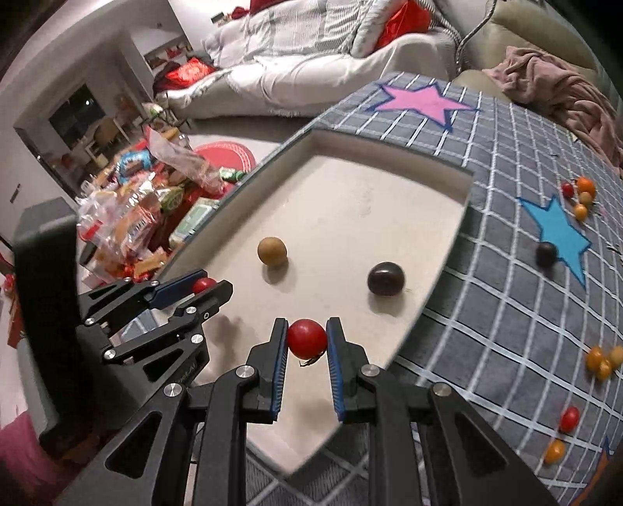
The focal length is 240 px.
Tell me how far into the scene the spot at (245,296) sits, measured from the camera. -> About 209 mm.
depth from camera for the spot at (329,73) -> About 819 mm.
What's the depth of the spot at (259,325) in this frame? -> About 192 mm.
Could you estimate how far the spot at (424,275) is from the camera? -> About 177 mm.
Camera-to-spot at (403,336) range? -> About 158 mm.
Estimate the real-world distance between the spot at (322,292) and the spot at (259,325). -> About 59 mm.
